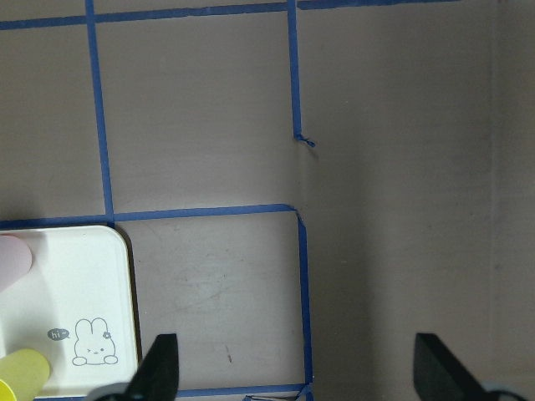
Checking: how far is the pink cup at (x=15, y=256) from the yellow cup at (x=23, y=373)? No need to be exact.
14 cm
